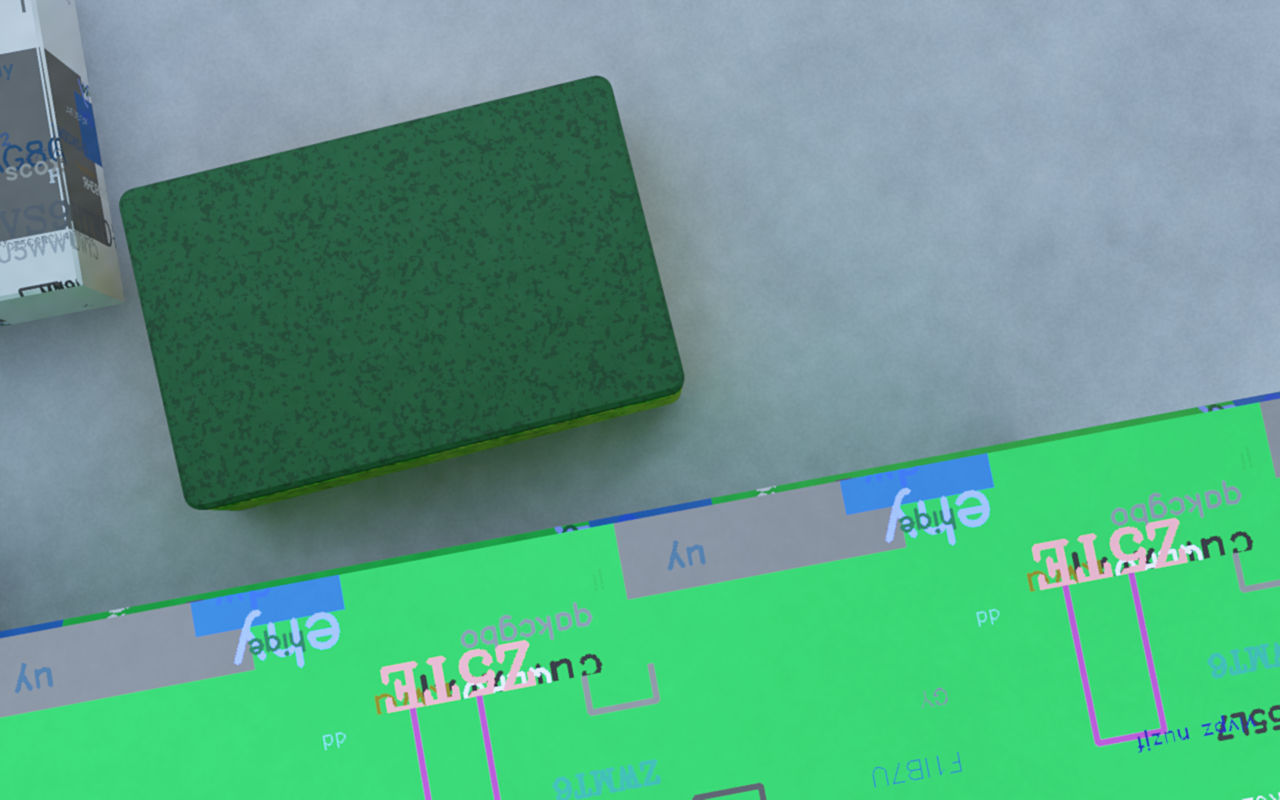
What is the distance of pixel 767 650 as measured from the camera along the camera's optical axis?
17.2cm

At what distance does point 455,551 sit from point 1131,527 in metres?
0.076

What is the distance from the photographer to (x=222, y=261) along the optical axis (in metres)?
0.309

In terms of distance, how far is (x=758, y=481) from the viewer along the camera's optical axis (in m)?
0.336

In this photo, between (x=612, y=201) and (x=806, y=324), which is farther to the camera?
(x=806, y=324)

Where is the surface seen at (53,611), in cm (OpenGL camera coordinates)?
(-12.9, -4.6, -33.5)

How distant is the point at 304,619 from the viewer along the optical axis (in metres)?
0.172

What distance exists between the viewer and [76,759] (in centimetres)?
17.1

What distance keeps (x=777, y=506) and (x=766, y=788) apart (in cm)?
3.1

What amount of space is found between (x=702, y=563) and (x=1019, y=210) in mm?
195

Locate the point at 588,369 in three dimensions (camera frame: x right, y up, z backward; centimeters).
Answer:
(-1.0, 0.6, -30.7)

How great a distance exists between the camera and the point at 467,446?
0.314 m

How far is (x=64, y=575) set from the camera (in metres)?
0.335

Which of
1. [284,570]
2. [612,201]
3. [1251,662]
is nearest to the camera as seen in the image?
[1251,662]

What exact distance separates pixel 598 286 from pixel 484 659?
0.480 feet

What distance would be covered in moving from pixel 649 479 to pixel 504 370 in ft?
0.157

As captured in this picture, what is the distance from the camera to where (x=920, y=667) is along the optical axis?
171mm

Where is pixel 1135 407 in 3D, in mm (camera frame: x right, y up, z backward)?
(109, -2, -337)

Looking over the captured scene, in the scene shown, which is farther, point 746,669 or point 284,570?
point 284,570

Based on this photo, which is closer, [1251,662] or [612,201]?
[1251,662]

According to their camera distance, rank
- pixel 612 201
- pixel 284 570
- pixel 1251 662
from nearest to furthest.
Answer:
1. pixel 1251 662
2. pixel 612 201
3. pixel 284 570

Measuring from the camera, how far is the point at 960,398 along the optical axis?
1.107 feet

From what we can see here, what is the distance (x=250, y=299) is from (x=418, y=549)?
6.7 cm
